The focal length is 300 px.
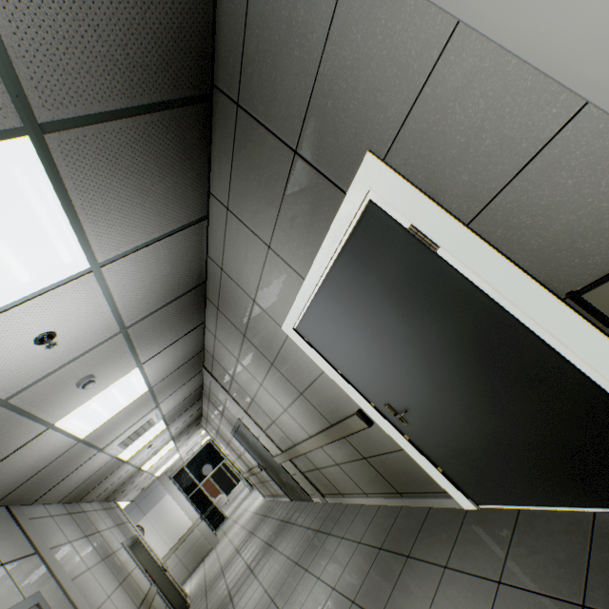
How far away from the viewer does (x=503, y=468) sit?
2.01 metres

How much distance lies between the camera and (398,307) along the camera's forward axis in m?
1.85

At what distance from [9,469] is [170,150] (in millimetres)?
3774

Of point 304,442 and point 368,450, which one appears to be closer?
point 368,450

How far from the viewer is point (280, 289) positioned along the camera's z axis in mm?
2635

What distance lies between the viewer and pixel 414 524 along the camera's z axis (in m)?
2.93

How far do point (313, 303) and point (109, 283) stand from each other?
1603mm

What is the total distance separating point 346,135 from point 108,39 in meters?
1.12

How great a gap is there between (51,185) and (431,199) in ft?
6.21

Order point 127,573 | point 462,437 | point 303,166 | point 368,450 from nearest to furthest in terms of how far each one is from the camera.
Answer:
point 303,166 → point 462,437 → point 368,450 → point 127,573

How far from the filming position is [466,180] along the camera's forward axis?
126 centimetres

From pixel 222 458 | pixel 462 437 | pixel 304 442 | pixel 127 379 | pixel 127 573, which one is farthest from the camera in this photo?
pixel 222 458

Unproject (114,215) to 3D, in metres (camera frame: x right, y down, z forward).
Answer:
(-1.24, -0.58, 1.98)

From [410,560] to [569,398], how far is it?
2.11 meters

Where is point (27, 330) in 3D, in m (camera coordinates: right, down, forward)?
(-1.92, 0.18, 2.11)

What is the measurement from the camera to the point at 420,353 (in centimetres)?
194

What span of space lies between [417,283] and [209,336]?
3.66 m

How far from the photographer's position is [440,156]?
1.27 metres

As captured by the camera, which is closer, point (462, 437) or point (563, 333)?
point (563, 333)

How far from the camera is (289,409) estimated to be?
4.09m

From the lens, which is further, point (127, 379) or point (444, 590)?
point (127, 379)

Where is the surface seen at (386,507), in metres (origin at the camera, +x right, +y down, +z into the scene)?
(0.97, 2.39, 3.58)

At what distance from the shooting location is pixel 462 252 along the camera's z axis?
1401 mm
